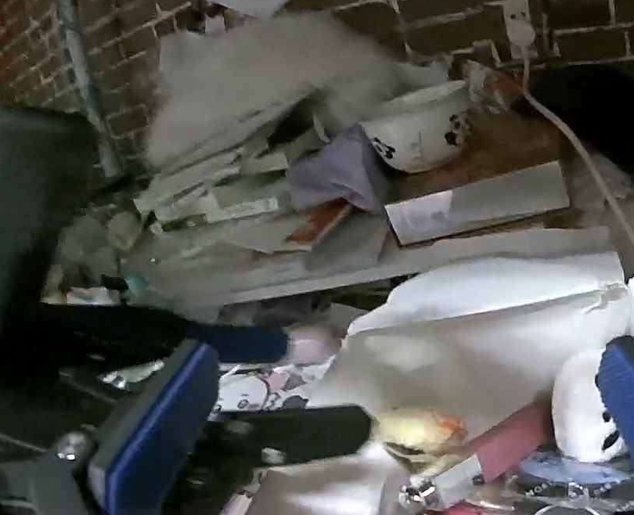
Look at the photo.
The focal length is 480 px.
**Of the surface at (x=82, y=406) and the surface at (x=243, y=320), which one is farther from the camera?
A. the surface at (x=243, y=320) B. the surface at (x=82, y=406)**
A. the surface at (x=243, y=320)

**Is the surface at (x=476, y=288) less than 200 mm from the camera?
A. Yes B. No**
B. No

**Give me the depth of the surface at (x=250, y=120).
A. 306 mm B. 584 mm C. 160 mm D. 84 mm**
B. 584 mm

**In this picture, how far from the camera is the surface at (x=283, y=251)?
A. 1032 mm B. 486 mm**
B. 486 mm

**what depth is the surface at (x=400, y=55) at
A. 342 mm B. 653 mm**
B. 653 mm

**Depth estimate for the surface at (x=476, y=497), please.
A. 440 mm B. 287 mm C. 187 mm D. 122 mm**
C. 187 mm

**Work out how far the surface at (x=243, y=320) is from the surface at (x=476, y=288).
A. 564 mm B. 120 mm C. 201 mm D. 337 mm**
D. 337 mm

